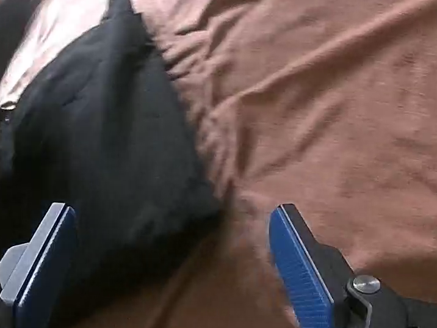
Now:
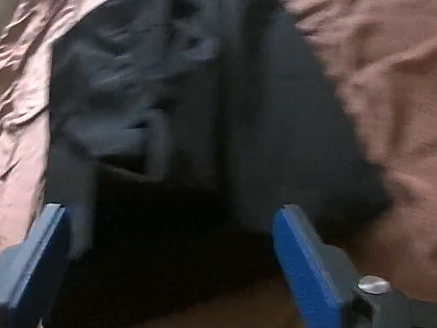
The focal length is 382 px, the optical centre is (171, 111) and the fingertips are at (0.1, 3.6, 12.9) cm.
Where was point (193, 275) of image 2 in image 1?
[93, 282]
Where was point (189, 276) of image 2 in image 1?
[90, 284]
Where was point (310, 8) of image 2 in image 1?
[184, 52]
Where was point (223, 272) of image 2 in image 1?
[117, 279]
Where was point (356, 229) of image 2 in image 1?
[194, 242]
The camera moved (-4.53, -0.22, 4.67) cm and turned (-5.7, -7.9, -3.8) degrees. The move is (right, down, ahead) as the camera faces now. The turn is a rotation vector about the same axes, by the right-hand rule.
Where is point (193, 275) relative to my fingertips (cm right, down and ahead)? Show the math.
Same point in image 1: (93, 282)
Lens distortion: too large to triangulate
Estimated depth ≈ 23.4 cm
Right of the camera ≈ 1.5 cm
Down from the camera ≈ 10.7 cm
Offset = (right, down, depth) − fingertips = (1.5, 10.7, 23.4) − (0.1, 3.6, 12.9) = (1.4, 7.1, 10.5) cm
Between the fingers? no
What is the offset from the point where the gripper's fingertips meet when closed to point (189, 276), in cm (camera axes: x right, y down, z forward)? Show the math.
Same point in image 1: (90, 284)
Lens distortion: too large to triangulate
Estimated depth ≈ 23.5 cm
Right of the camera ≈ 1.2 cm
Down from the camera ≈ 10.9 cm
Offset = (right, down, depth) − fingertips = (1.2, 10.9, 23.5) − (0.1, 3.6, 12.9) = (1.1, 7.3, 10.6) cm
Between the fingers? no
